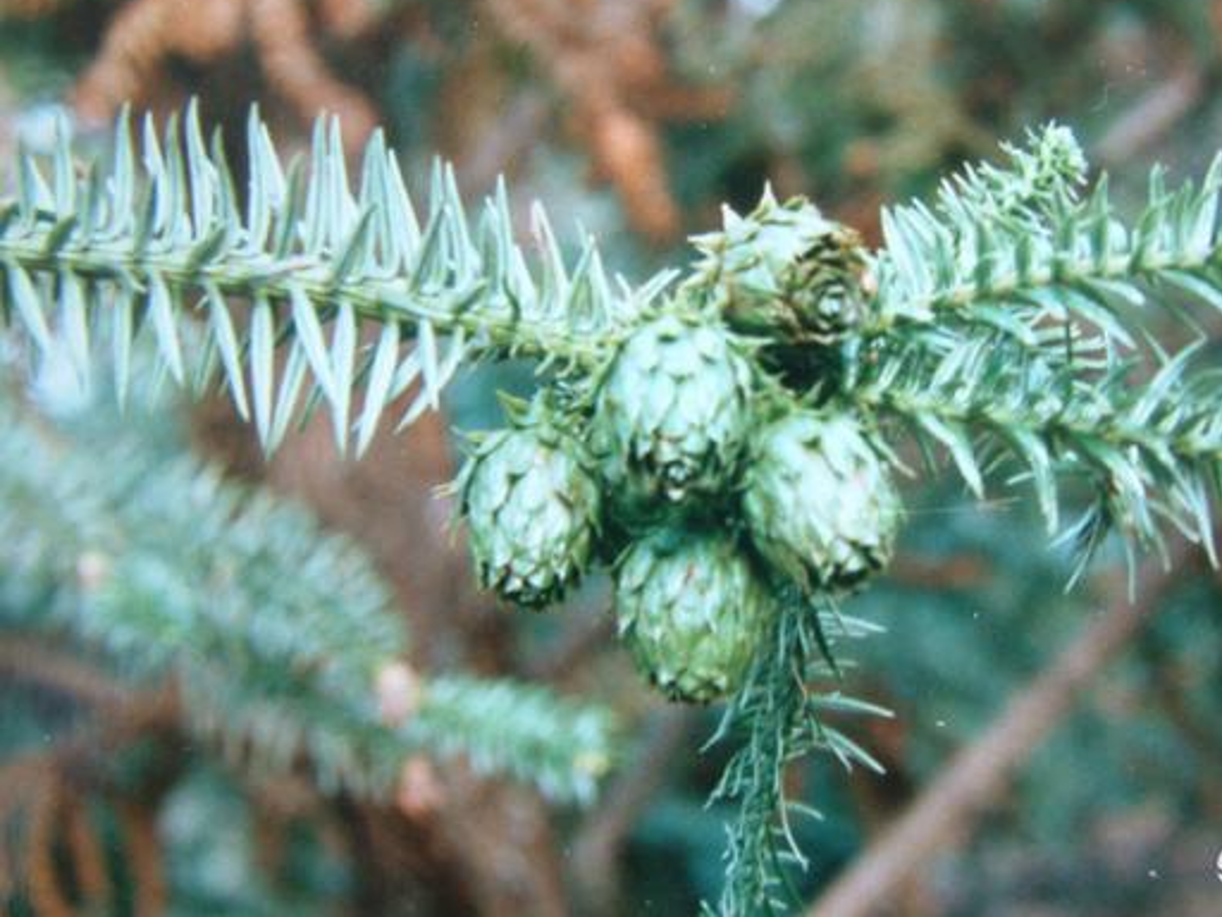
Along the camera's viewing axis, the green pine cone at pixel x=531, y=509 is 35.9 cm out.
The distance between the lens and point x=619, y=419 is 35.6 cm.
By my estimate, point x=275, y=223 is 36.6 cm from the camera.
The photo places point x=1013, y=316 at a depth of 36.9 cm.
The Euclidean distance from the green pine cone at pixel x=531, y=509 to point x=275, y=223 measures 6.2 cm.
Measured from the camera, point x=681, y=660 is 35.6 cm away.
